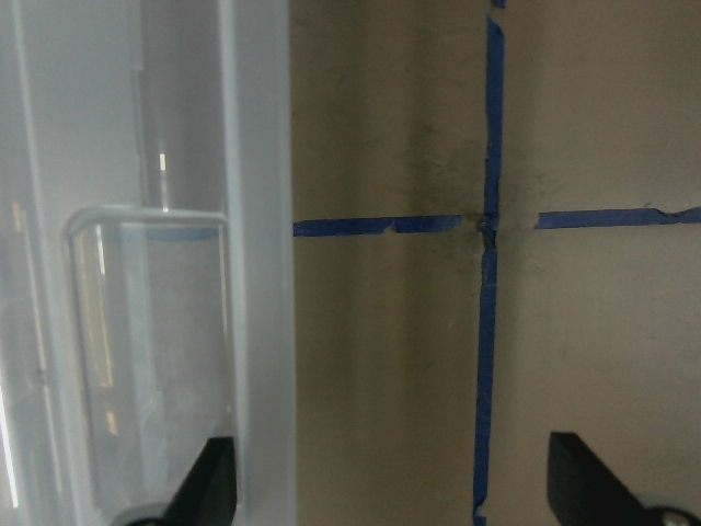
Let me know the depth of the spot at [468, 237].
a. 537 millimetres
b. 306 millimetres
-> b
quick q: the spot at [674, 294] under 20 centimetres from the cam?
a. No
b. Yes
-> a
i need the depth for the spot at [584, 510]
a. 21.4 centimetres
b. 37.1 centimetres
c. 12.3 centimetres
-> c
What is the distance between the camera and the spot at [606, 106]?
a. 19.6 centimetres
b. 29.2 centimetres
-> b
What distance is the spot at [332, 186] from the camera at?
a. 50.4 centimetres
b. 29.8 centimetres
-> b
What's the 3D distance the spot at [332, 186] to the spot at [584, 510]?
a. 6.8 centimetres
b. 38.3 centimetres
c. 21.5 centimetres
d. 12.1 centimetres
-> c
